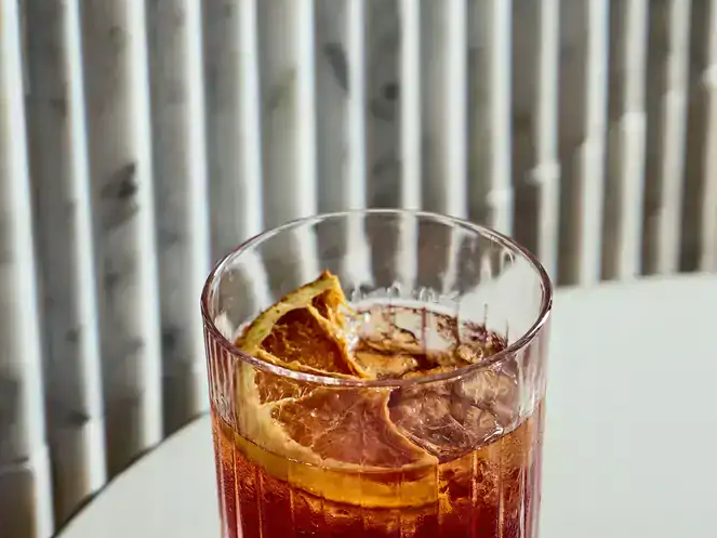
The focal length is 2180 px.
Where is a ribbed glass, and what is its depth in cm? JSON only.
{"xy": [379, 516], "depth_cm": 51.3}
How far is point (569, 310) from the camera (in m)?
0.68
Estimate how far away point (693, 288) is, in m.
0.69
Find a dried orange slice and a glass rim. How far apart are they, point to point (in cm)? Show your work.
Dried orange slice: at (324, 415), depth ≈ 50.3 cm
Glass rim: at (388, 380), depth ≈ 49.2 cm
Gap in the image plane ≈ 1.6 cm
Depth gap = 50.3 − 49.2 = 1.1 cm
Straight-line distance = √(gap in the image plane² + depth gap²) = √(1.6² + 1.1²) = 1.9 cm
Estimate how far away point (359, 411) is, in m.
0.50
